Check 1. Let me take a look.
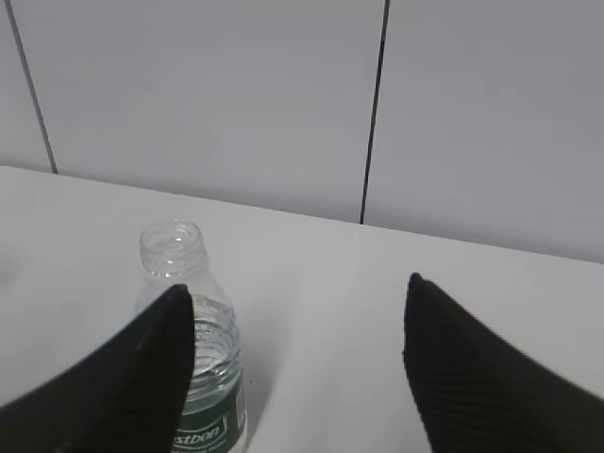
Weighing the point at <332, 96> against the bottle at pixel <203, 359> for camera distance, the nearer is the bottle at pixel <203, 359>.
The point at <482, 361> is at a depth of 8.0 cm.
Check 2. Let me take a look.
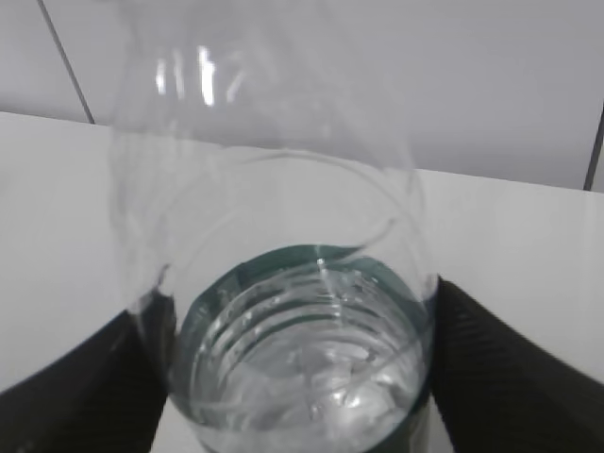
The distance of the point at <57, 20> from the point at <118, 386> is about 38.7 cm.
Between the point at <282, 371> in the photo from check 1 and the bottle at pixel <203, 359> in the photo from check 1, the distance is 13.6 cm.
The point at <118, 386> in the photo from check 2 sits 8.6 cm from the camera.
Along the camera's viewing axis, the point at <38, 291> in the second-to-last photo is 43.5 cm out.
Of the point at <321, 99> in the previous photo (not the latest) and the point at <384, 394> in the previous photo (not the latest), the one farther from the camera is the point at <321, 99> in the previous photo (not the latest).
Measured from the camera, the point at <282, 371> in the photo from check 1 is 37.1 cm away.
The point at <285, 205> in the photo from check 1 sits 57.0 cm from the camera.
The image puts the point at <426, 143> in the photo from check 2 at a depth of 30.6 cm.
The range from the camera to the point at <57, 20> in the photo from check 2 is 38.1 cm.
